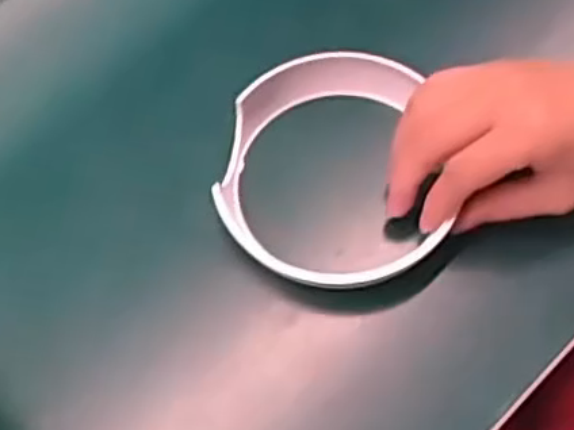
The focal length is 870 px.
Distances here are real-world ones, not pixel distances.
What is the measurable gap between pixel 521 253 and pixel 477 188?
54mm

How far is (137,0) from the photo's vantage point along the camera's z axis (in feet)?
1.660

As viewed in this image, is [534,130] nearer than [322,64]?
Yes

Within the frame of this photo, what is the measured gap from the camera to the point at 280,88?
0.429 meters

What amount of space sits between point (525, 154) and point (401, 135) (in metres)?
0.056

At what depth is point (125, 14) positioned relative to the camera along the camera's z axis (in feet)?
1.663

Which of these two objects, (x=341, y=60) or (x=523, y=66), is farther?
(x=341, y=60)

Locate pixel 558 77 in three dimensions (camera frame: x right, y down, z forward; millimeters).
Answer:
(116, -59, 367)

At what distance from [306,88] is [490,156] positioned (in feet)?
0.366

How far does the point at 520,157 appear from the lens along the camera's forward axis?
14.22 inches

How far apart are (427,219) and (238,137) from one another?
0.103 m

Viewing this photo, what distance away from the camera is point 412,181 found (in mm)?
387

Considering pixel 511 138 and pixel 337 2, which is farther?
pixel 337 2

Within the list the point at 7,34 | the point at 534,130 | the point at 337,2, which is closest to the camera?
the point at 534,130

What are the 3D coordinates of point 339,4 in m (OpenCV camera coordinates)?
(0.033, -0.132, 0.542)

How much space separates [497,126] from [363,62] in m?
0.088

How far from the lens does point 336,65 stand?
1.407 feet

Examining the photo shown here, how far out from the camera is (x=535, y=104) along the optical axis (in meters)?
0.360

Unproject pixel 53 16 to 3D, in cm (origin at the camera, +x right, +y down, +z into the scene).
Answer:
(-13.2, -11.3, 49.6)

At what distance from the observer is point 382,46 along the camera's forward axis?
1.885ft

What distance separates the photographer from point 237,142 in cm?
42.9

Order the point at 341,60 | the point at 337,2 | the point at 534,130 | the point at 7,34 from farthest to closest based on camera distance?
the point at 337,2 → the point at 7,34 → the point at 341,60 → the point at 534,130
